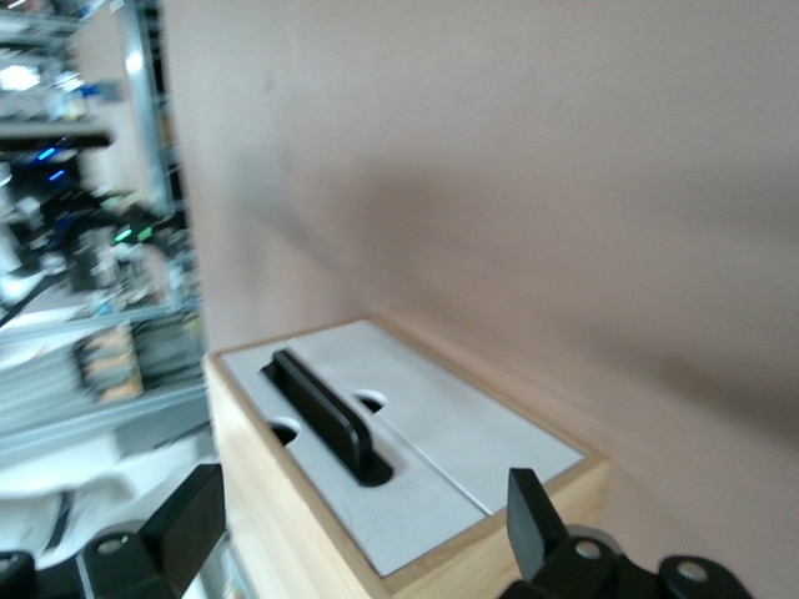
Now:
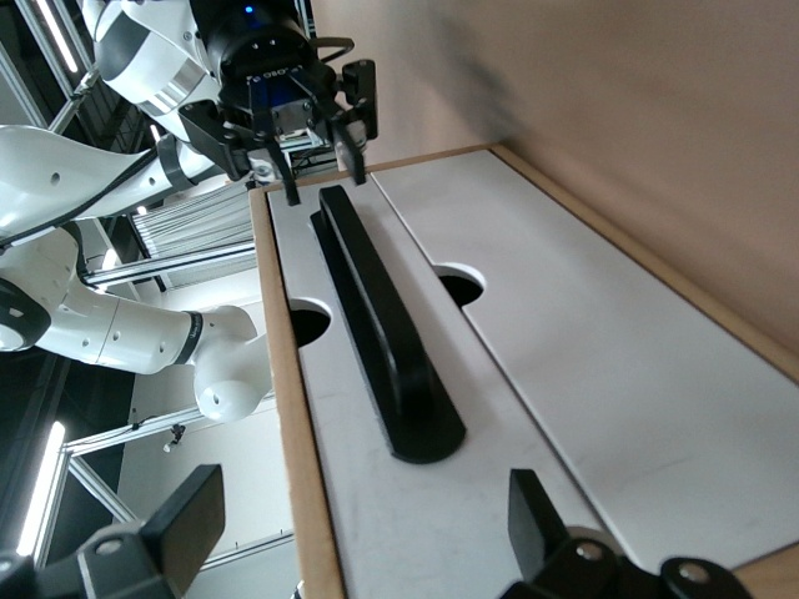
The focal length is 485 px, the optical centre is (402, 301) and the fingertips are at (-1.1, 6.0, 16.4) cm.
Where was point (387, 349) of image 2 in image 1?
[351, 431]
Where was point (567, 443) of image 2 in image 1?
[444, 466]
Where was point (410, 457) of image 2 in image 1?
[368, 484]
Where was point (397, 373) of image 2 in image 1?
[358, 442]
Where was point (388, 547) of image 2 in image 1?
[369, 521]
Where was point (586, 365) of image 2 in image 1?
[446, 432]
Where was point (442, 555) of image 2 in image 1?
[396, 520]
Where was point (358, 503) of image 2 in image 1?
[348, 508]
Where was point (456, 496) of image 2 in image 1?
[396, 496]
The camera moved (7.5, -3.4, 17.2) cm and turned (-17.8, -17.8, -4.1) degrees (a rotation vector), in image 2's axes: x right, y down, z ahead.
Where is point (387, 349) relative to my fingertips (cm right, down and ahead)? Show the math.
Match in image 1: (351, 431)
Lens distortion: small
Corrected for the turn = (351, 431) rotated by (17.8, 17.8, 4.1) degrees = (500, 279)
Parallax in x = 500 - 387 = 113 px
Pixels from centre = 500 - 402 = 98 px
Depth = (focal length * move right - pixels from centre * move ahead) / parallax = (485 * 7.5 - 98 * 17.2) / 113 = (3637.5 - 1685.6) / 113 = 1951.9 / 113 = 17.3 cm
Right of the camera = (x - centre x) * depth / focal length = (387 - 402) * 17.3 / 485 = -0.5 cm
Down from the camera = (y - centre y) * depth / focal length = (349 - 301) * 17.3 / 485 = 1.7 cm
Offset = (right, down, depth) - fingertips = (-0.5, 1.7, 17.3) - (-1.1, 6.0, 16.4) = (0.6, -4.3, 0.9) cm
If I closed now, would that point be between the fingertips? no
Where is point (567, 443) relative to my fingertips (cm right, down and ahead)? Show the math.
Match in image 1: (444, 466)
Lens distortion: small
Corrected for the turn = (444, 466) rotated by (17.8, 17.8, 4.1) degrees = (592, 323)
Parallax in y = 323 - 443 = -120 px
Pixels from centre = 323 - 301 = 22 px
Depth = (focal length * move down - pixels from centre * move ahead) / parallax = (485 * (-3.4) - 22 * 17.2) / (-120) = (-1649 - 378.4) / (-120) = -2027.4 / (-120) = 16.9 cm
Right of the camera = (x - centre x) * depth / focal length = (567 - 402) * 16.9 / 485 = 5.7 cm
Down from the camera = (y - centre y) * depth / focal length = (443 - 301) * 16.9 / 485 = 4.9 cm
Offset = (right, down, depth) - fingertips = (5.7, 4.9, 16.9) - (-1.1, 6.0, 16.4) = (6.8, -1.1, 0.5) cm
If I closed now, would that point be between the fingertips? no
